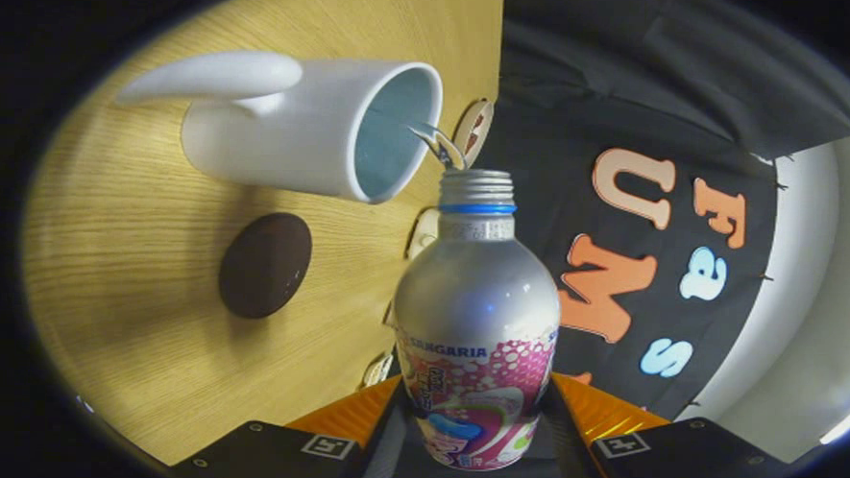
Query: Give me the width of the bottle at (x=474, y=303), please. Answer in centimeters.
Result: 5.8
